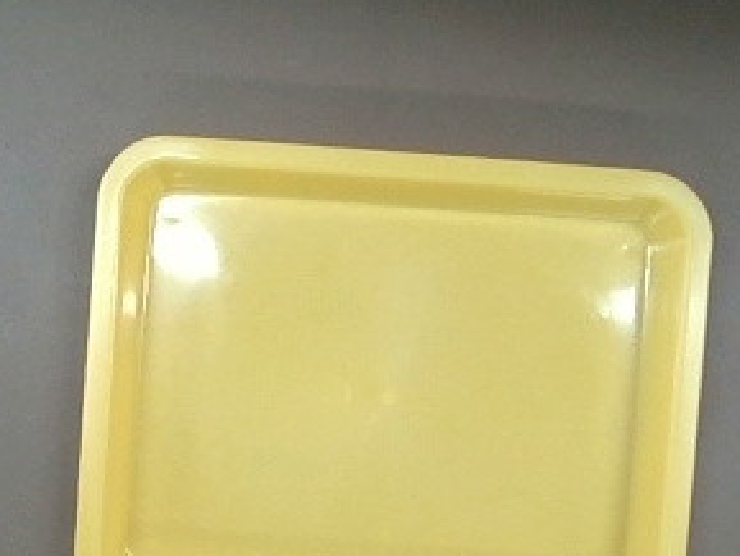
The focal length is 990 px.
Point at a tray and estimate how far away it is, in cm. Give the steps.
Location: (395, 380)
Edges: (88, 374), (696, 418)
Span in pixels = √((696 − 88)² + (418 − 374)²) = 610 px
Actual span ≈ 33.3 cm
Depth = focal length × actual span ÷ span in pixels = 990 × 33.3 ÷ 610 = 54.0 cm
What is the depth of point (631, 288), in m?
0.561
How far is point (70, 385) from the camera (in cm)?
56.5
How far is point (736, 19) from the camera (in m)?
0.556
